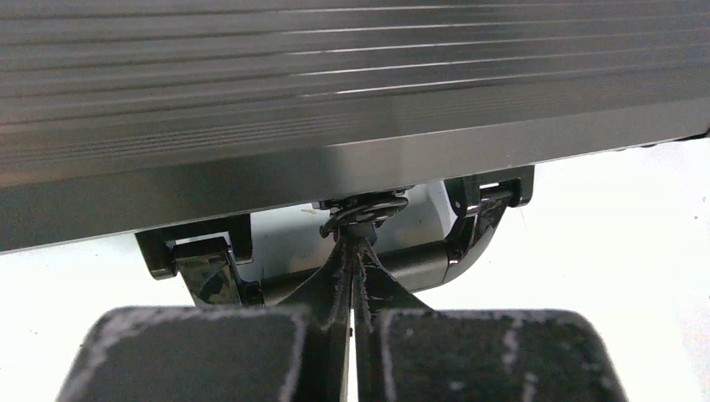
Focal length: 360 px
The spot at [17, 166] vs the spot at [424, 197], which is nearer the lens?
Depth-wise, of the spot at [17, 166] and the spot at [424, 197], the nearer is the spot at [17, 166].
Find the distance between the spot at [635, 278] and the spot at [493, 258].
The distance from the spot at [635, 278] to the spot at [493, 258] is 4.4 in.
Estimate, in the real 3D scene, the distance from the spot at [17, 166] to the spot at [424, 197].
From the spot at [17, 166] to the spot at [424, 197] it is 6.5 in.
Say which is more distant from the camera: the spot at [493, 258] or the spot at [330, 187].
Between the spot at [493, 258] and the spot at [330, 187], the object deeper in the scene is the spot at [493, 258].
Taking 2 in as the threshold, is the spot at [258, 57] beyond it from the camera?
yep
Where along the depth axis is the spot at [635, 278], counting from the camera?
The z-distance from the camera to the spot at [635, 278] is 9.4 in.
In this picture, how far from the camera is the spot at [283, 175]?
The camera depth at the spot at [283, 175] is 3.3 in.
how far between the spot at [330, 187] and the spot at [283, 175]
The vector from the spot at [330, 187] to the spot at [283, 175] has a length of 0.5 in.
